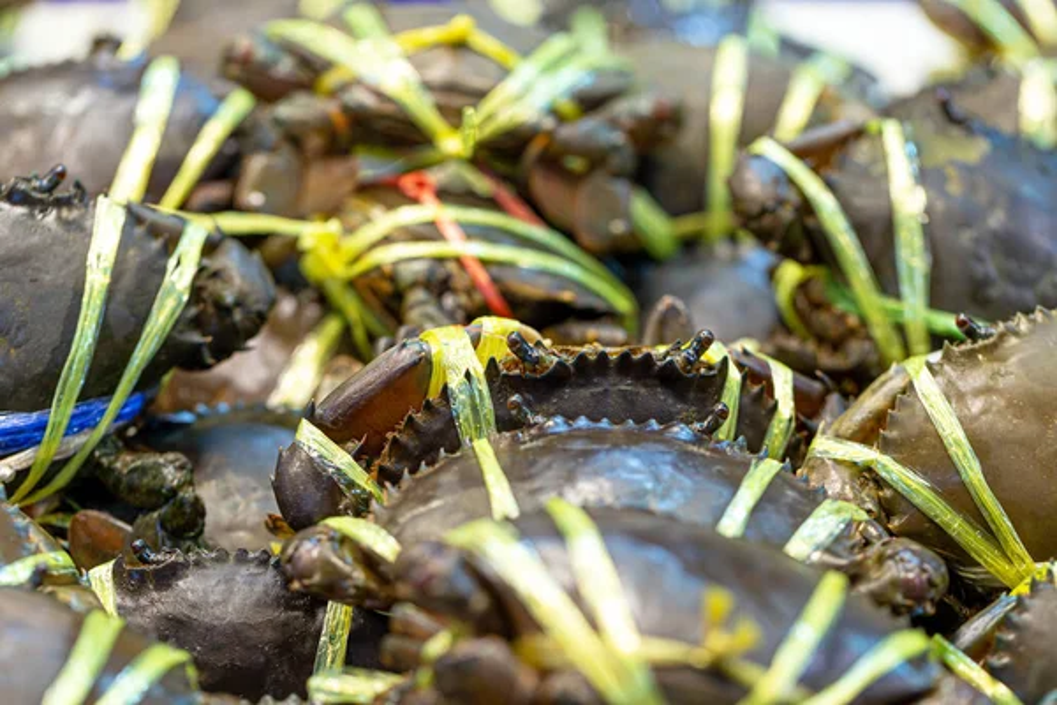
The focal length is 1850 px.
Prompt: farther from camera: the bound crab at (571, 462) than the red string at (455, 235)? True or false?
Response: False

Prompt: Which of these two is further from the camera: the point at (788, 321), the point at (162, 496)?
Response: The point at (788, 321)

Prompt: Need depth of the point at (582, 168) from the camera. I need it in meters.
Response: 0.625 meters

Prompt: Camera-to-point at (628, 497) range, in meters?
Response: 0.387 meters

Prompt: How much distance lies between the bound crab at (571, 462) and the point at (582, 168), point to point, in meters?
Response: 0.242 meters

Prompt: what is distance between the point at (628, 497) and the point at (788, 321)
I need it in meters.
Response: 0.251 meters

